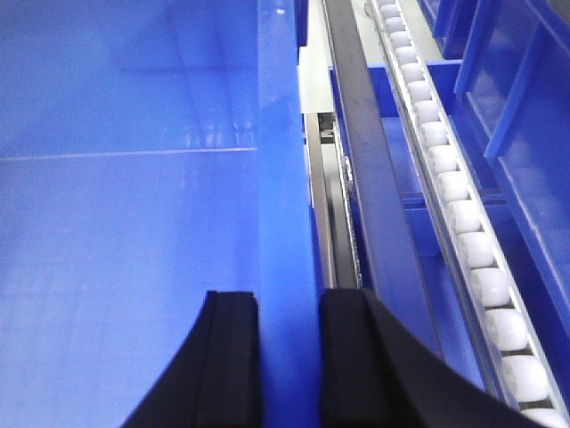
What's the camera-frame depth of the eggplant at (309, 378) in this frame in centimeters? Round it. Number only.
not found

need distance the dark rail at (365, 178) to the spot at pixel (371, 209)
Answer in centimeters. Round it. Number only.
3

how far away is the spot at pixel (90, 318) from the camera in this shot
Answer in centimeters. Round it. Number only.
27

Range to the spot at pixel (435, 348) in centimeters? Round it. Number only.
27

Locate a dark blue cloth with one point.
not found

